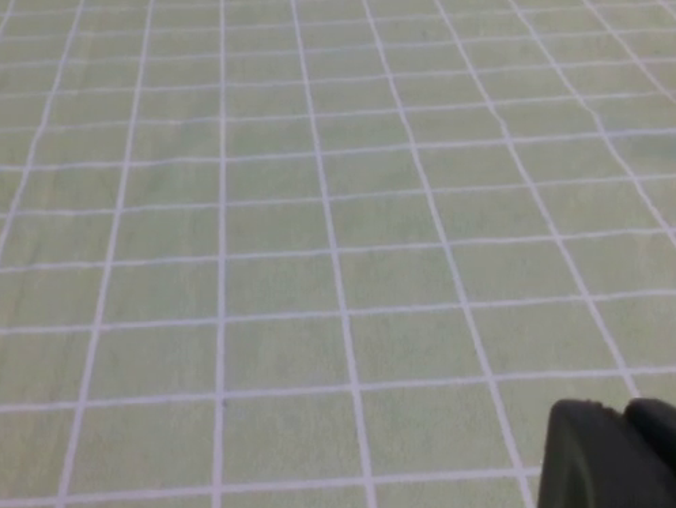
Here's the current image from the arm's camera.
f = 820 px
How far is it from point <501, 352> over to point <648, 15>? Use cm.
approx. 33.1 centimetres
Tell me how far into the scene point <78, 501> sits, measured from the camera. Use cm.
approx. 25.2 centimetres
camera to point <501, 352> distance pls
Use cm.
approx. 30.4 centimetres
closer to camera: point <456, 109> or point <219, 505>?
point <219, 505>
What distance is point <582, 297> from the camera at? Use cm.
approx. 32.8 centimetres
